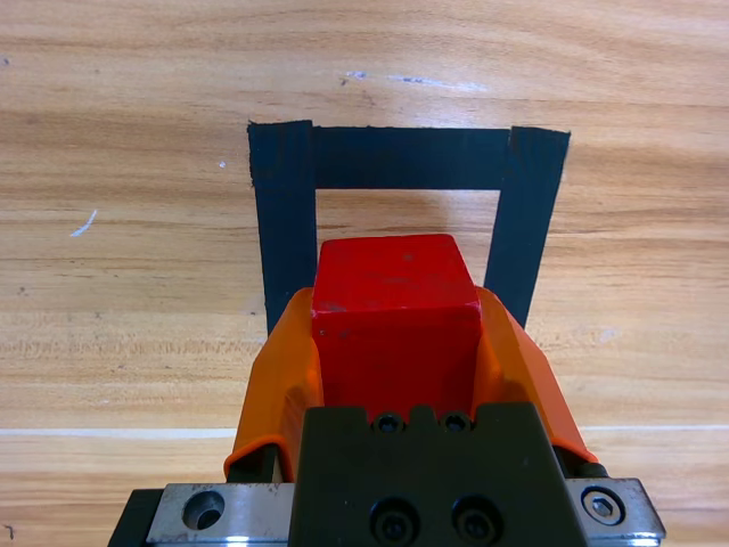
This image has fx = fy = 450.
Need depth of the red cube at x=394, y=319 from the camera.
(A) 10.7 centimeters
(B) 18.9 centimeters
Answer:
(A) 10.7 centimeters
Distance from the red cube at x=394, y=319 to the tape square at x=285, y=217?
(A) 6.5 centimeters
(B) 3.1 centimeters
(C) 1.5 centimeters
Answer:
(A) 6.5 centimeters
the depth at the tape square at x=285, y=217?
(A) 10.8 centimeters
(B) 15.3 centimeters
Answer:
(B) 15.3 centimeters
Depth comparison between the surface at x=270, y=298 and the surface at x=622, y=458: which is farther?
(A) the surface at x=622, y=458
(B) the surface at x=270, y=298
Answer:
(A) the surface at x=622, y=458
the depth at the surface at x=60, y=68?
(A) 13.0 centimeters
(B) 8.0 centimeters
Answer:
(A) 13.0 centimeters
